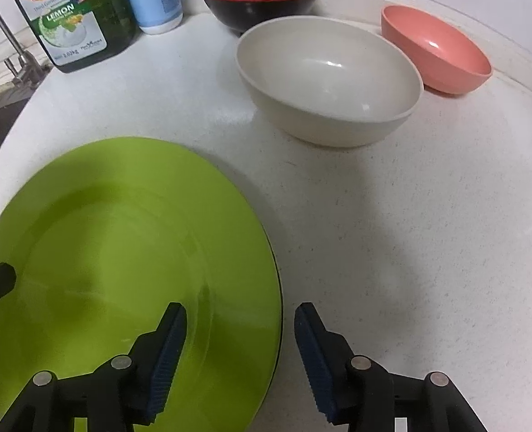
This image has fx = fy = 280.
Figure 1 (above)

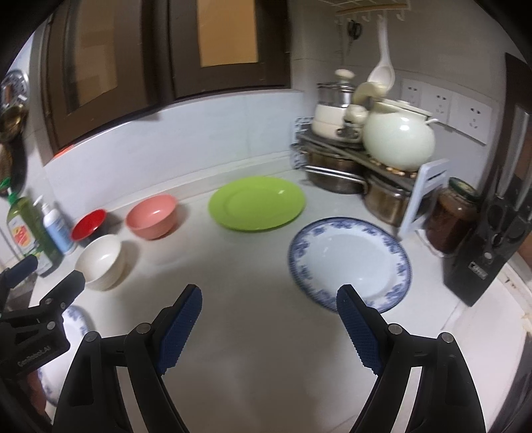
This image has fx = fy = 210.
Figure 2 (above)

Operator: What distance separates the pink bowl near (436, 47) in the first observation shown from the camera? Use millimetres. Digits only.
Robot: 227
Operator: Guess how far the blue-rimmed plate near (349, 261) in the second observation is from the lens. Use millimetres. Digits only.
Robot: 315
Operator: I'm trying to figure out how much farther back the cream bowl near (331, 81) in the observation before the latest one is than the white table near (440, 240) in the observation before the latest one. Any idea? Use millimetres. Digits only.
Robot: 56
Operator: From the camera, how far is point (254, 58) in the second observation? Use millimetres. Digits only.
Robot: 426
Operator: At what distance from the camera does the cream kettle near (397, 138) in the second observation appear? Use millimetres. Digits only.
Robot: 261
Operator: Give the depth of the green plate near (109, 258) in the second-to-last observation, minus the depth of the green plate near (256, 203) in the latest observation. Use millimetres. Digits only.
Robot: -313
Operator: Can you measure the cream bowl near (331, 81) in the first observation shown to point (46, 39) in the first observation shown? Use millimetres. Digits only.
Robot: 300
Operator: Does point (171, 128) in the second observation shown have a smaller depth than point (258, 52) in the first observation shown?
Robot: No
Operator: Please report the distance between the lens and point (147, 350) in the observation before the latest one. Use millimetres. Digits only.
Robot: 78
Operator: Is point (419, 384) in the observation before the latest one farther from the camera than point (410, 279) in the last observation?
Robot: No
